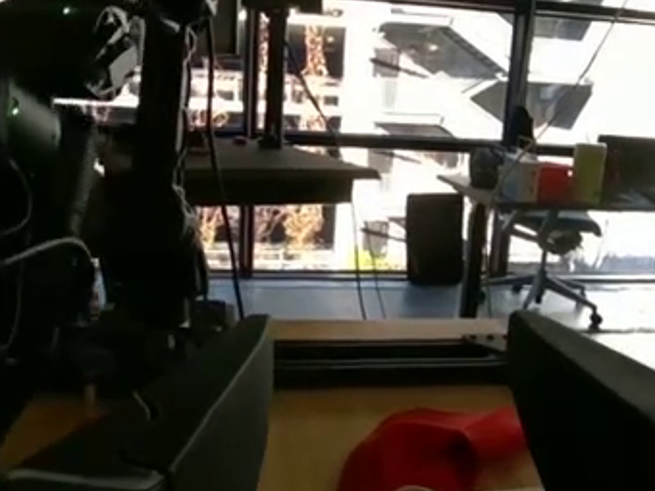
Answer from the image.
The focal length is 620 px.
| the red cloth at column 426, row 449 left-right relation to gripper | right |
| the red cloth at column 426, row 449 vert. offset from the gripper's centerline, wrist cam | down by 257 mm |
